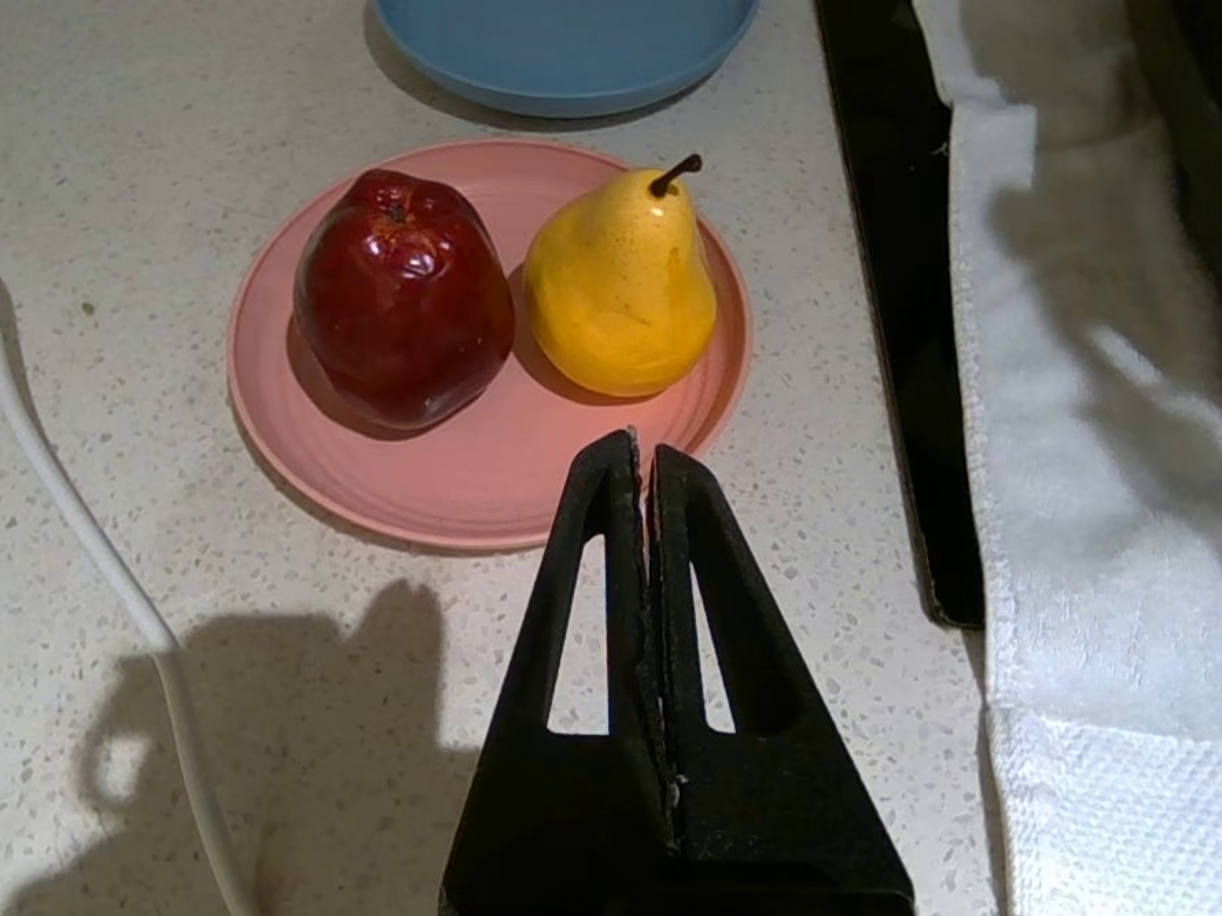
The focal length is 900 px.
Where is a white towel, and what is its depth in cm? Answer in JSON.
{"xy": [1199, 526], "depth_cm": 30.9}
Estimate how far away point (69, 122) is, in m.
0.410
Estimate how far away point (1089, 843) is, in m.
0.263
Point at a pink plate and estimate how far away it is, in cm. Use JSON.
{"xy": [455, 485], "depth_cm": 31.5}
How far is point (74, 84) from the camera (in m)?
0.424
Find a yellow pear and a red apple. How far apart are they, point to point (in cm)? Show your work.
Yellow pear: at (619, 290), depth ≈ 28.7 cm
Red apple: at (400, 286), depth ≈ 26.7 cm
Offset in the image plane ≈ 6.7 cm
Depth offset = 28.7 - 26.7 = 2.0 cm
Distance = sqrt(offset in the image plane^2 + depth offset^2) = sqrt(6.7^2 + 2.0^2) = 7.0 cm
